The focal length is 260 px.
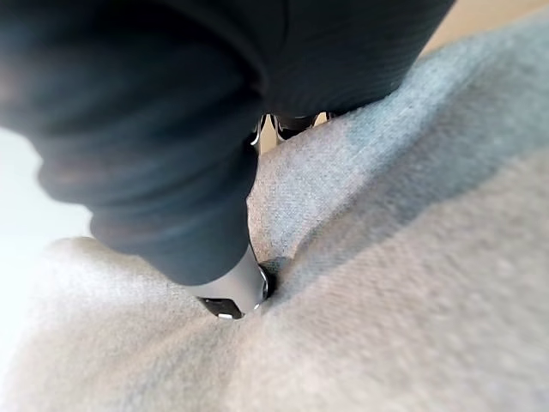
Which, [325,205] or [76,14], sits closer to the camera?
[76,14]

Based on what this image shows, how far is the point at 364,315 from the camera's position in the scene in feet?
0.25

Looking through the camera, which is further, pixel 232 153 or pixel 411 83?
pixel 411 83

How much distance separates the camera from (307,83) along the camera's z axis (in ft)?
0.25

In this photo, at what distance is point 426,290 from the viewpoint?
0.07 meters

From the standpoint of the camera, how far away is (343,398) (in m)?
0.07

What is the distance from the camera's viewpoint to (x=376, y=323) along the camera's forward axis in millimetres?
73

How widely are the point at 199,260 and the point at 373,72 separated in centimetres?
7.7

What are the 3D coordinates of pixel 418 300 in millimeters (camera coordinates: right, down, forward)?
(39, 22, 68)

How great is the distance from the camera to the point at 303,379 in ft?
0.27

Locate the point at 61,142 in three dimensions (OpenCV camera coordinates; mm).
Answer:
(-36, -13, 45)

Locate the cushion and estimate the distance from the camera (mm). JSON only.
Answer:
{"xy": [386, 257], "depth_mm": 81}

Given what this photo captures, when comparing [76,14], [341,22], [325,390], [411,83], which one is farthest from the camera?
[411,83]

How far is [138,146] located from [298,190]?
0.07m

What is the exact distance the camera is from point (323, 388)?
7.6 cm

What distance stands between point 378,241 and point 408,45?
57 mm

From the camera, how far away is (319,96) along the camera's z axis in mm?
84

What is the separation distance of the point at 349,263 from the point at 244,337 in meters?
0.05
